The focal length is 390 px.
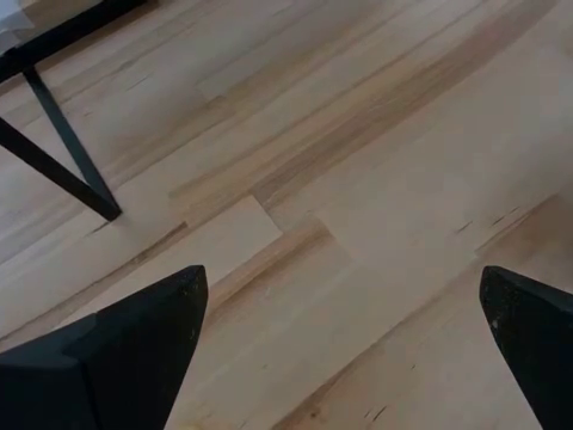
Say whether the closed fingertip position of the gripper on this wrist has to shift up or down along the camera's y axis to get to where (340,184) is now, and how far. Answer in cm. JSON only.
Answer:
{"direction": "up", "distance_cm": 4.2}

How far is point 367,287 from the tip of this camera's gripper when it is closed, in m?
0.147

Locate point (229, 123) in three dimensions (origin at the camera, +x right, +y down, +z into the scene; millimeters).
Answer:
(-45, -74, 317)

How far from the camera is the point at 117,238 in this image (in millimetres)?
291

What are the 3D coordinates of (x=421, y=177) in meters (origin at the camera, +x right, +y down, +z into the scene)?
(0.098, -0.027, 0.273)

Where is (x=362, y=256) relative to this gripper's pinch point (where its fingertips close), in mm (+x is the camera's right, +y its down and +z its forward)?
(34, 8, 149)

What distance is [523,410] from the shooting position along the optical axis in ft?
0.679

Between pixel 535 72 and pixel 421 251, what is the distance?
18.2 centimetres

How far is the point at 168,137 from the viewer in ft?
1.052

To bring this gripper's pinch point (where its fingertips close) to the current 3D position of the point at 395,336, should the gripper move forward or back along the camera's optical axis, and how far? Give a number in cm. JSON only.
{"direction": "forward", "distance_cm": 12.5}

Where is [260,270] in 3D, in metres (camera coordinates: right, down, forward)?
(-0.017, 0.038, 0.264)

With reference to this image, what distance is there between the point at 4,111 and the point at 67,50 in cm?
8.0

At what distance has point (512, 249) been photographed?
24.3 centimetres

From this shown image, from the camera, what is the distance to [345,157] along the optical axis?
0.949 feet

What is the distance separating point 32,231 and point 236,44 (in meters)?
0.227

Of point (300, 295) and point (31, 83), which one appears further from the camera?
point (31, 83)

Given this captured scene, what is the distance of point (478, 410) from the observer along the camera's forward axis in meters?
0.211

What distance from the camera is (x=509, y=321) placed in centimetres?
8.9

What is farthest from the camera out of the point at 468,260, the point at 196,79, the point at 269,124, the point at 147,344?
the point at 196,79

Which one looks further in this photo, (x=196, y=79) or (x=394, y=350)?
(x=196, y=79)

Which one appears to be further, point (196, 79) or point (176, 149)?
point (196, 79)

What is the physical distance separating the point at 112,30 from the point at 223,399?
349mm

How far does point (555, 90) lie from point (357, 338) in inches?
9.66

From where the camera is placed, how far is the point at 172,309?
0.285ft

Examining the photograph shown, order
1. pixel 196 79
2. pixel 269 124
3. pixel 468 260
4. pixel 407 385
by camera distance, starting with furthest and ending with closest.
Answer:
pixel 196 79 → pixel 269 124 → pixel 468 260 → pixel 407 385

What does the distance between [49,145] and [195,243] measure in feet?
0.539

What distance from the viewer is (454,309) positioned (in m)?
0.234
